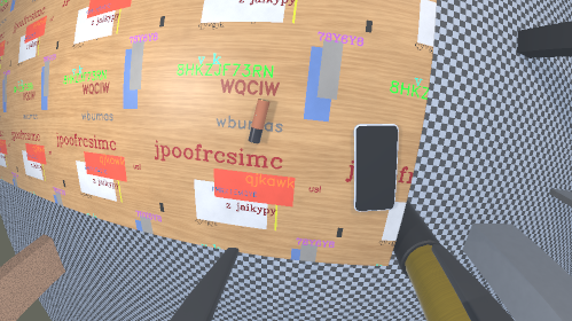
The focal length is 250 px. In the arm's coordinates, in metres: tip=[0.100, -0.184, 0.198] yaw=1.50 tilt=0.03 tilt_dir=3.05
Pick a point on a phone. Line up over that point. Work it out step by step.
Phone: pixel (375, 166)
Going straight down, the gripper lands at: (325, 146)
Gap right in the image ≈ 0.077 m
Gap up in the image ≈ -0.031 m
Image right, in the arm's axes = (cos(yaw), sin(yaw)) = (cos(1.50), sin(1.50)) = (0.071, 0.997)
Image up, in the arm's axes = (-sin(yaw), cos(yaw)) = (-0.997, 0.071)
Move = gap right * image right + gap up * image up = 0.077 * (0.071, 0.997) + (-0.031) * (-0.997, 0.071) = (0.036, 0.075) m
Target = tip + move = (0.100, -0.184) + (0.036, 0.075) = (0.136, -0.109) m
Length of the move = sqrt(0.036^2 + 0.075^2) = 0.083 m
Lined up before the move (within 0.02 m)? 0.083 >= 0.02, so no
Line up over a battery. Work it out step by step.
Battery: pixel (258, 120)
Going straight down, the gripper lands at: (325, 146)
Gap right in the image ≈ -0.096 m
Gap up in the image ≈ 0.042 m
Image right, in the arm's axes = (cos(yaw), sin(yaw)) = (cos(1.50), sin(1.50)) = (0.071, 0.997)
Image up, in the arm's axes = (-sin(yaw), cos(yaw)) = (-0.997, 0.071)
Move = gap right * image right + gap up * image up = -0.096 * (0.071, 0.997) + 0.042 * (-0.997, 0.071) = (-0.049, -0.093) m
Target = tip + move = (0.100, -0.184) + (-0.049, -0.093) = (0.051, -0.277) m
Length of the move = sqrt((-0.049)^2 + (-0.093)^2) = 0.105 m
Lined up before the move (within 0.02 m)? 0.105 >= 0.02, so no
